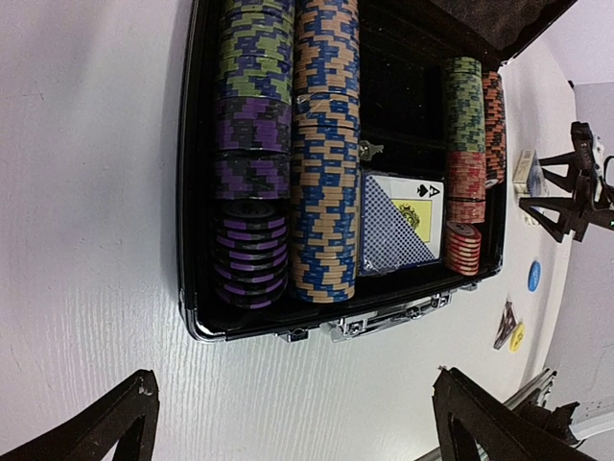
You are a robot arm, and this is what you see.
[request] If the gripper moves 120 mm in the direction it points, is it still short of the case at (408, 36), or not?
[reply] Yes.
[request] How much up or down, in end-effector terms, separates the jaws' aim from the case at (408, 36), in mm?
[reply] Up by 126 mm.
[request] Quick one: lateral offset from the jaws to the case at (408, 36), in mm?
[reply] Right by 80 mm.
